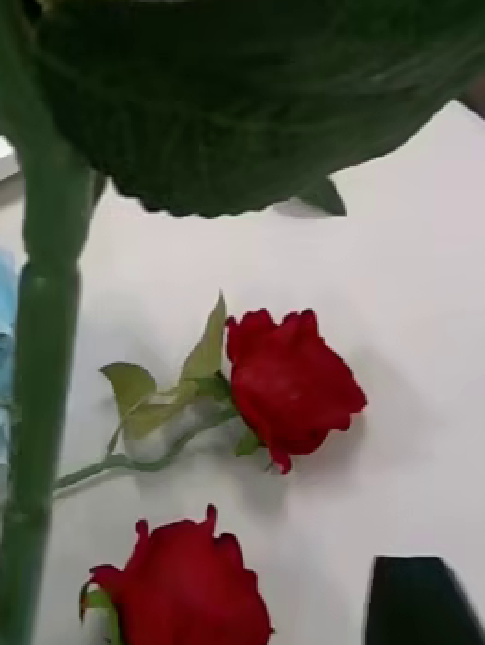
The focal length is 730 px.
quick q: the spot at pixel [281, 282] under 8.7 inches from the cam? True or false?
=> false
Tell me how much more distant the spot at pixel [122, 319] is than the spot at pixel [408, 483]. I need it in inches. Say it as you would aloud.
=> five inches
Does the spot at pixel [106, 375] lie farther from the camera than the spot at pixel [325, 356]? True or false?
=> true
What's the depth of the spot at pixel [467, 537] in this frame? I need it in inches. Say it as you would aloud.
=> fifteen inches
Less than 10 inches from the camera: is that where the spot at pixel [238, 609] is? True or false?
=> false
